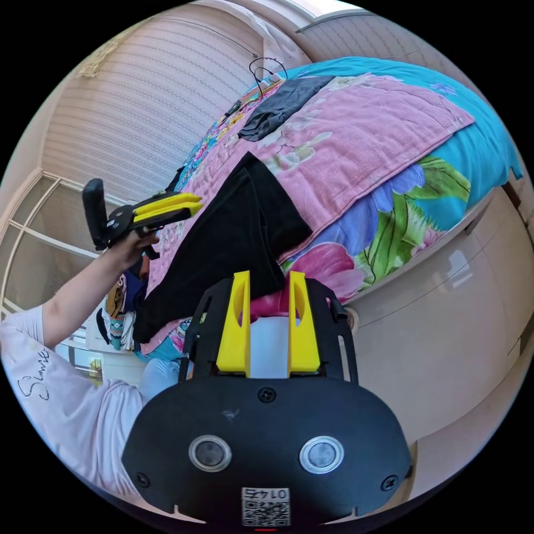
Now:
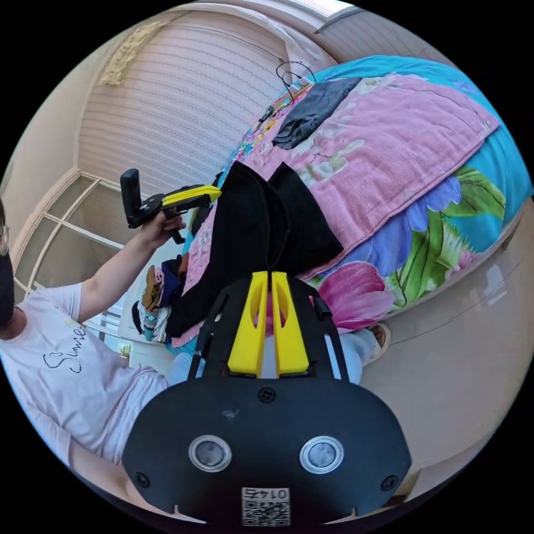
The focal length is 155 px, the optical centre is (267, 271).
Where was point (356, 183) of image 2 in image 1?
[323, 170]
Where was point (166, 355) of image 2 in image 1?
[137, 363]
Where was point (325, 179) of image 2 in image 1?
[292, 168]
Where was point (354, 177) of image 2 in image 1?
[321, 164]
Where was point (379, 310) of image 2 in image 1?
[350, 288]
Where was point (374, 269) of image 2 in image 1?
[343, 249]
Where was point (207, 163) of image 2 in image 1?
[168, 158]
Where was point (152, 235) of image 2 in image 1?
moved
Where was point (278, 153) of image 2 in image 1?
[244, 145]
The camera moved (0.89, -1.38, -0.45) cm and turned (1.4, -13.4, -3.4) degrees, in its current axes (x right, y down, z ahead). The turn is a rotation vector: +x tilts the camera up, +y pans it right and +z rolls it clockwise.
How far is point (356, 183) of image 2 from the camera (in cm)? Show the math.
Same point in image 1: (323, 170)
Lens distortion: too large to triangulate
Estimated depth ≈ 16.0 cm
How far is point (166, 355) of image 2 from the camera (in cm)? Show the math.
Same point in image 1: (137, 363)
Lens distortion: too large to triangulate
Estimated depth ≈ 164.4 cm
